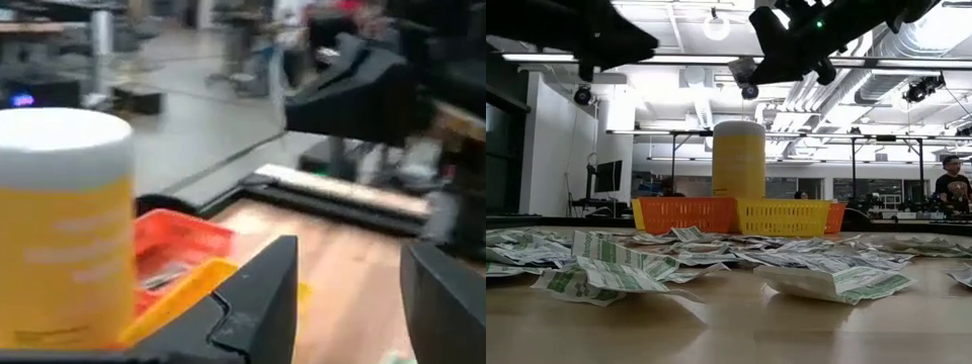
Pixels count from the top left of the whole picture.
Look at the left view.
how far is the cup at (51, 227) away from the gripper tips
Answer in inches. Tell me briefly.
Close to 10.1 inches.

